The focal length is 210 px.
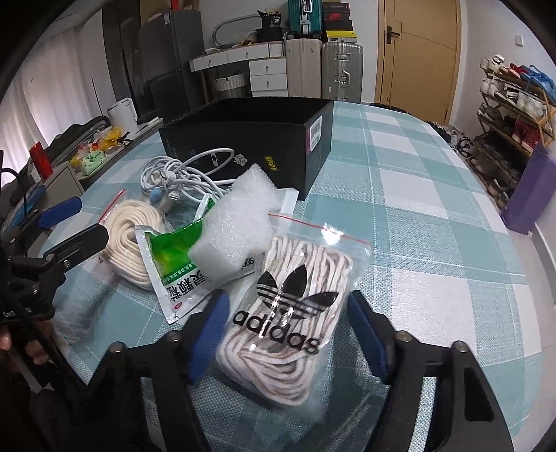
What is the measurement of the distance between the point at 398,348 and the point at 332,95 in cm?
197.2

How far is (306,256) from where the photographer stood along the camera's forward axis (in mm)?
116

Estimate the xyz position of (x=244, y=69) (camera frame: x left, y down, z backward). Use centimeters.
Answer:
(43.9, -171.2, -158.6)

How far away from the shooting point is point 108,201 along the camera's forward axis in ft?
0.76

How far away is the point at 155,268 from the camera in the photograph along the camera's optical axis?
11.9cm

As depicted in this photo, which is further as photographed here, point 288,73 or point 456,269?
point 288,73

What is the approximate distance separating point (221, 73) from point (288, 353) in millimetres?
2582

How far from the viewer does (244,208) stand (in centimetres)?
11.8

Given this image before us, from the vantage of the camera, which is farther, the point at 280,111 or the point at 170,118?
the point at 170,118

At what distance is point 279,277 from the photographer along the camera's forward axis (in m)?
0.11

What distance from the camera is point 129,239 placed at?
132mm

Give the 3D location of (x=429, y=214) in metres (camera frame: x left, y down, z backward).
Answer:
(-0.145, -0.028, -0.184)

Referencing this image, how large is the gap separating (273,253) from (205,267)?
3.8cm

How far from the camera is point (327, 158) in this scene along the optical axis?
25.5 cm

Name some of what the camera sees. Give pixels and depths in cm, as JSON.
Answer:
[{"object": "open black box", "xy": [243, 139], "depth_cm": 15.9}, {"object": "checked tablecloth", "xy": [434, 209], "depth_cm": 18.9}]

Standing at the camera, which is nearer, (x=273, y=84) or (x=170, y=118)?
(x=273, y=84)

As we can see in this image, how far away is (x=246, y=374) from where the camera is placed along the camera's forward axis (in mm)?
82

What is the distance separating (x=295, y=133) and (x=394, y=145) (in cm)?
23.5
